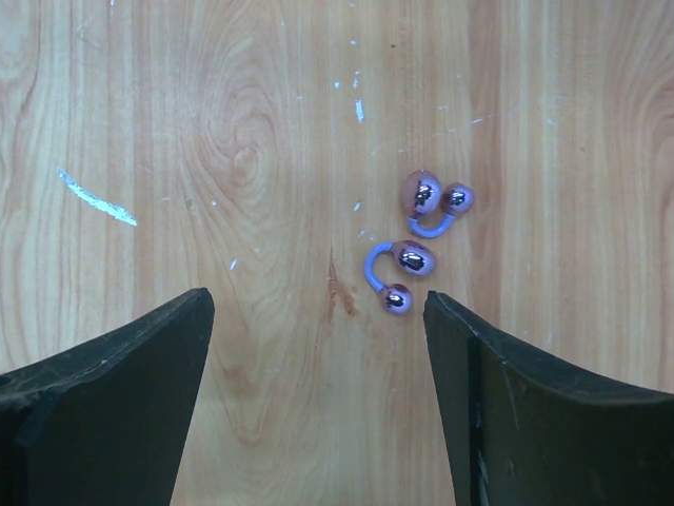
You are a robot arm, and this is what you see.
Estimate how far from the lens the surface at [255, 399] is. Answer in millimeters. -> Depth: 182 millimeters.
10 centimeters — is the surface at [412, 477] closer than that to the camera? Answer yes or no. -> no
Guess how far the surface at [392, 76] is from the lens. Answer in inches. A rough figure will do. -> The surface at [392, 76] sits about 7 inches away.
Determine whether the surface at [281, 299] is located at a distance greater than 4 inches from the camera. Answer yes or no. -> yes
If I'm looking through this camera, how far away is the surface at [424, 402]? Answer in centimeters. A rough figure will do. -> Estimated at 19 centimeters.
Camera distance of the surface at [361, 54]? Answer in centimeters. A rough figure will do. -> 18 centimeters, roughly.
